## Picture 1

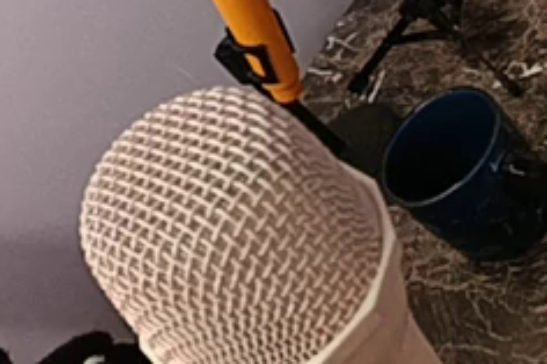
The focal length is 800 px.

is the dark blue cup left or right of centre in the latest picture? right
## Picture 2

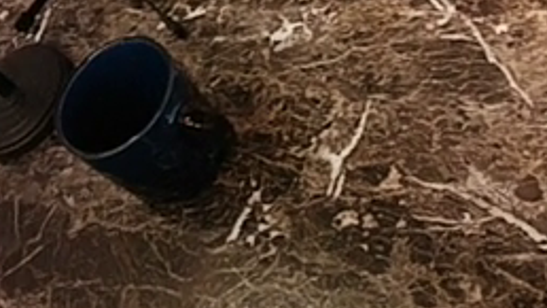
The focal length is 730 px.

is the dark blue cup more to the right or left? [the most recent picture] left
